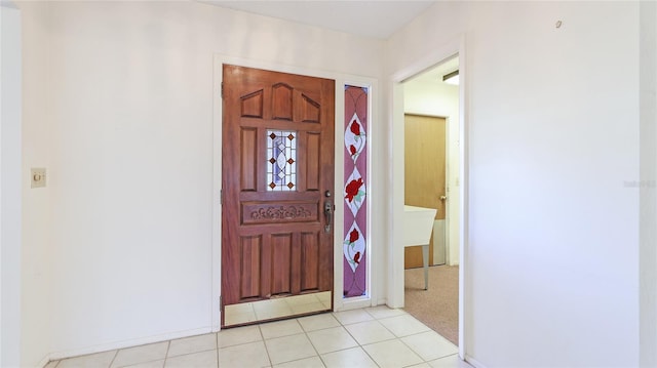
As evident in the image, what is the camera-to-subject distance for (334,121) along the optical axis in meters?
2.70

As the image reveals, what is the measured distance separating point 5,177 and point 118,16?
1.24 metres

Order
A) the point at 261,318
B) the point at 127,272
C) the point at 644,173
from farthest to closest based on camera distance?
1. the point at 261,318
2. the point at 127,272
3. the point at 644,173

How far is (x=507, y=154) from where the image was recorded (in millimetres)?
1712

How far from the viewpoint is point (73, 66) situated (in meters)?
1.98

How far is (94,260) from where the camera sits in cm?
204

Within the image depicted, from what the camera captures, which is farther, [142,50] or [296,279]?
[296,279]

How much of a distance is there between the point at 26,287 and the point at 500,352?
274 centimetres

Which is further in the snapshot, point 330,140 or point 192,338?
point 330,140

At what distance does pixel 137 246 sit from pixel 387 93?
2.42 meters

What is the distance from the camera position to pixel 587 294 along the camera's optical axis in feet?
4.38

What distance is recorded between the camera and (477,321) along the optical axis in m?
1.90

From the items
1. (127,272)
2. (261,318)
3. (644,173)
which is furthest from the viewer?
(261,318)

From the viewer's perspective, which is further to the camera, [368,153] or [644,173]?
[368,153]

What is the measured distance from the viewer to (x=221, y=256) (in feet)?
7.72

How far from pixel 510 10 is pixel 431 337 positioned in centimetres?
223

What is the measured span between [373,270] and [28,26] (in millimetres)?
2965

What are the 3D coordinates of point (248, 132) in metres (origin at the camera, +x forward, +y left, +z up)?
(2.43, 0.64, 0.41)

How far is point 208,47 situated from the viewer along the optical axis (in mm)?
2301

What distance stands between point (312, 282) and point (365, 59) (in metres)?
2.11

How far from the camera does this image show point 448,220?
426cm

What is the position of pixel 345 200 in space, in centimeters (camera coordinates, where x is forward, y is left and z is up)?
(280, -16, -15)

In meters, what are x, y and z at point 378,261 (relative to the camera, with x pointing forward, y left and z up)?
(2.86, -0.47, -0.74)
